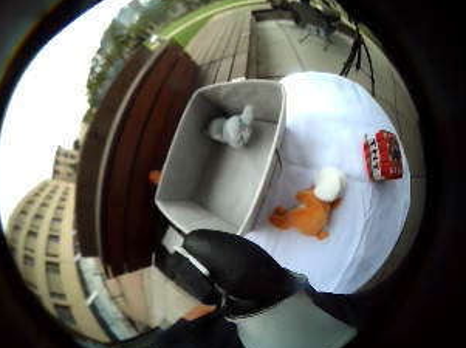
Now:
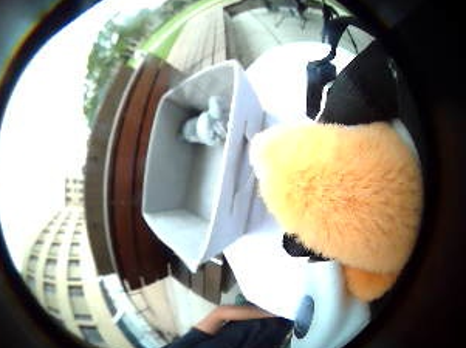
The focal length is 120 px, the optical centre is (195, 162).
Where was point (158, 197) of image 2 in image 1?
[171, 187]
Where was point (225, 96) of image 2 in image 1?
[258, 107]
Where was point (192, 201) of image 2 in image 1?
[203, 195]
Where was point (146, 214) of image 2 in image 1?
[158, 201]
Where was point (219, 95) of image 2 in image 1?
[253, 104]
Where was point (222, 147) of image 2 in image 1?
[239, 151]
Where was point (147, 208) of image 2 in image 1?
[160, 195]
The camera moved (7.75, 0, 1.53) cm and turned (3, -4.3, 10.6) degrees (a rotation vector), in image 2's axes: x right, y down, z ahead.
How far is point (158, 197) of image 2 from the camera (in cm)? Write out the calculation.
In image 1: (171, 187)
Lens distortion: small
Without the rotation = (171, 187) rotated by (-3, 4.3, -10.6) degrees = (186, 196)
Parallax in x = 186 − 158 = 28 px
Pixels from centre = 186 − 195 = -9 px
Depth = (focal length × move right − pixels from centre × move ahead) / parallax = (120 × 7.75 − (-9) × 1.53) / 28 = (930 − (-13.77)) / 28 = 943.77 / 28 = 33.7 cm
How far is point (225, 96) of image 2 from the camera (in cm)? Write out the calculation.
In image 1: (258, 107)
Lens distortion: too large to triangulate
Depth ≈ 25.3 cm
